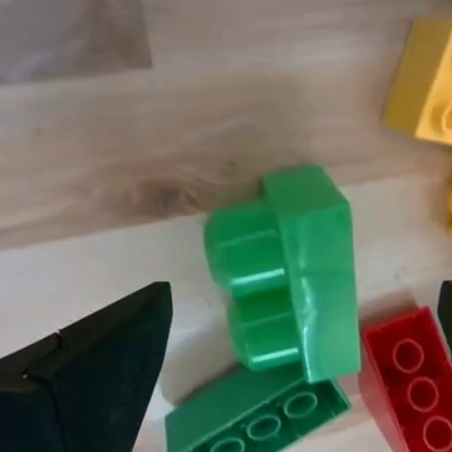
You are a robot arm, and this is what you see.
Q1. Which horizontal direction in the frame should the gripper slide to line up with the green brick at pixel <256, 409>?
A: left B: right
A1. A

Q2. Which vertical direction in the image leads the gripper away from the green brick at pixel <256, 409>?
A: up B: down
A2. A

